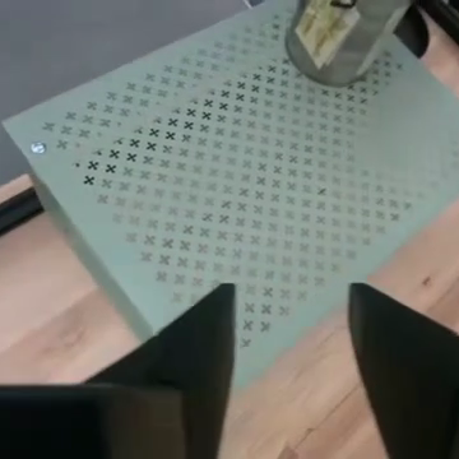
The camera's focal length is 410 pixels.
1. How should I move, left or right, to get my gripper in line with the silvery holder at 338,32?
Right, judging by the image.
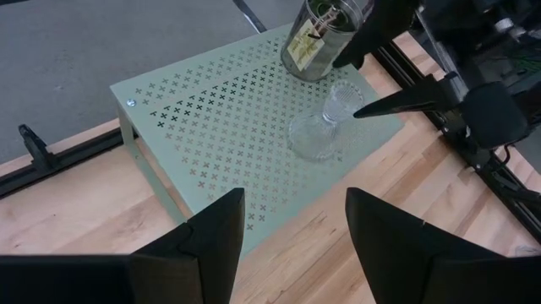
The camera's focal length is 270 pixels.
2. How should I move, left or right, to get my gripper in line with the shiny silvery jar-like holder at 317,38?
Right, judging by the image.
